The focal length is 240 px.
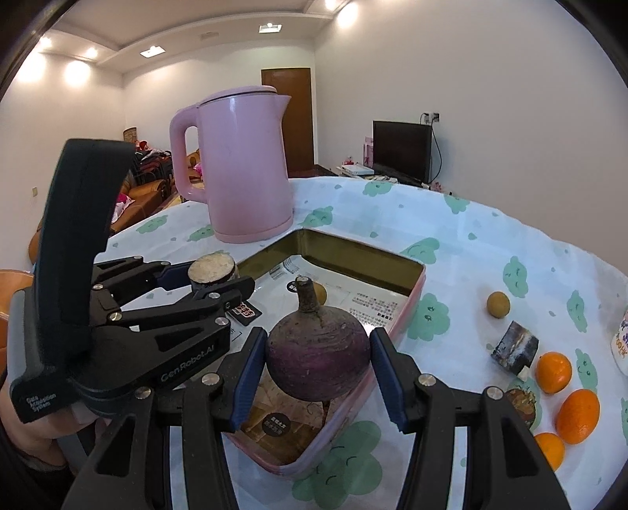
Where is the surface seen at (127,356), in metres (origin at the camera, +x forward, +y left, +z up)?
(0.068, 0.074, -0.034)

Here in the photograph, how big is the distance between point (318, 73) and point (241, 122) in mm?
4108

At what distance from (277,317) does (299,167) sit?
4314 mm

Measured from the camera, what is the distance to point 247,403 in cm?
7.7

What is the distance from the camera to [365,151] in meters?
2.241

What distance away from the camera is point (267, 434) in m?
0.127

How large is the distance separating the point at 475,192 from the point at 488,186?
0.116 metres

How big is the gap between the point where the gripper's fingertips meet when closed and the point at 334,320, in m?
0.029

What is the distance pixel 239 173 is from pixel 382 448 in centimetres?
33.7

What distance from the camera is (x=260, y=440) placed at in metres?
0.122

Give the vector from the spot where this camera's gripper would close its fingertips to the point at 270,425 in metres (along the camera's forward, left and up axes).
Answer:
(0.004, 0.032, -0.065)

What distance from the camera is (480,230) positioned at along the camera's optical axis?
11.24 inches

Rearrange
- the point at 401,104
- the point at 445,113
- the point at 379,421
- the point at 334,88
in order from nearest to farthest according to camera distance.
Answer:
1. the point at 379,421
2. the point at 445,113
3. the point at 401,104
4. the point at 334,88

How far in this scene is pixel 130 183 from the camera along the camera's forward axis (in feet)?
9.182

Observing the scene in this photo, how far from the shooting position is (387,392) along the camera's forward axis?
8.0 cm

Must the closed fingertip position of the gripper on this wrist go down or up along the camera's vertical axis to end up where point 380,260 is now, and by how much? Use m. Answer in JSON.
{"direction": "up", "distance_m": 0.047}

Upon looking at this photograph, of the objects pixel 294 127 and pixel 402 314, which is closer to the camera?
pixel 402 314

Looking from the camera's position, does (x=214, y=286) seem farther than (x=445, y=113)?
No

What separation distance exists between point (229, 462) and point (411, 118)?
2156mm

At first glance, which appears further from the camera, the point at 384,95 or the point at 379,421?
the point at 384,95

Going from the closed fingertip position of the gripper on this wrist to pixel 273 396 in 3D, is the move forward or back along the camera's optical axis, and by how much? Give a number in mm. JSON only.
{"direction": "forward", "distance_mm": 23}

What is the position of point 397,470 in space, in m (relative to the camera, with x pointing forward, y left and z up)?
(0.103, -0.049, -0.122)

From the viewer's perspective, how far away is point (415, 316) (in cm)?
21.5

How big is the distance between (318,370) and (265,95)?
0.327 meters

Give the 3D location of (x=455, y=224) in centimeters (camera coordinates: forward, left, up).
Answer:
(30.5, -20.0, 6.7)

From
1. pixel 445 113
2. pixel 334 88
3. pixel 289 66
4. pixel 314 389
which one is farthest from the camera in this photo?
pixel 289 66

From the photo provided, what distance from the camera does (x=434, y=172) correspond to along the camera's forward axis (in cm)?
152.3
